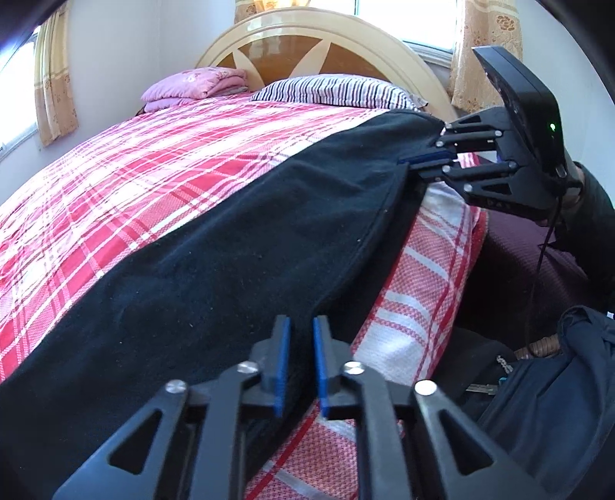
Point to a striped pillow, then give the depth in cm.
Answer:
(334, 90), 63.1 cm

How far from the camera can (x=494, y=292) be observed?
189 mm

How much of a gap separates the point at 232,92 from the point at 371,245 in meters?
1.309

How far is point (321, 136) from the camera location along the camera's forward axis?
290 millimetres

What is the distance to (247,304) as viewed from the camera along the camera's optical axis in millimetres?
129

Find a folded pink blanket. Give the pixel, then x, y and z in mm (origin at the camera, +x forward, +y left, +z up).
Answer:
(191, 87), at (815, 524, 846)

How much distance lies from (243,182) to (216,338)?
0.164 meters

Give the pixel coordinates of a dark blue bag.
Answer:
(557, 384)

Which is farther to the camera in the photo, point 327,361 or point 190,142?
point 190,142

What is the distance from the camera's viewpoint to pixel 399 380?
0.110 metres

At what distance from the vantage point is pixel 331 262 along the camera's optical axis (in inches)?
5.70

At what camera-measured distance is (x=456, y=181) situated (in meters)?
0.152

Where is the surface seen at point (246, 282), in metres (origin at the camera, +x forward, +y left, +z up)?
(0.137, 0.032, -0.012)

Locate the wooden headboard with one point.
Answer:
(318, 42)

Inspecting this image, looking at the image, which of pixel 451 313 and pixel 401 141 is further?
pixel 401 141

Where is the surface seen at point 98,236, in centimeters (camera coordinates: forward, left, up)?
(17.2, 20.4, 2.6)

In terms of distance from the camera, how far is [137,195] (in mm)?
222

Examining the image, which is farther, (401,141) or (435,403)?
(401,141)

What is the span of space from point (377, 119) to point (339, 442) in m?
0.354

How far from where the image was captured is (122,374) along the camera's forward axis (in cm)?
9.0

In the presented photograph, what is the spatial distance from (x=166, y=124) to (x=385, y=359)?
0.771m
